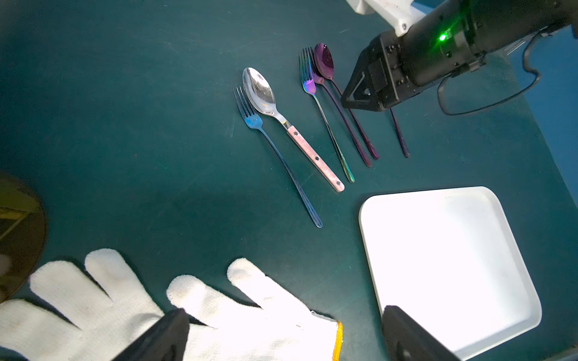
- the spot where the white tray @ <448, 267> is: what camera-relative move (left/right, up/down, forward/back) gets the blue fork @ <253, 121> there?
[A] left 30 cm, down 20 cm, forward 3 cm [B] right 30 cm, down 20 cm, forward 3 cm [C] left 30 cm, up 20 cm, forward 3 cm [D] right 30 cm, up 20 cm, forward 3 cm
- [B]
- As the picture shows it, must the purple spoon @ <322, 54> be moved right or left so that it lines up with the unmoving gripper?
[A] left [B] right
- [A]
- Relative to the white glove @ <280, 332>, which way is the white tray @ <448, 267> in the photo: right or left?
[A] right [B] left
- [A]
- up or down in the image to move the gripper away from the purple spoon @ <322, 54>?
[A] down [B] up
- [A]
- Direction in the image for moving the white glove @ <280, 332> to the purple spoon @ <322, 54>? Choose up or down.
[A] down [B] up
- [B]
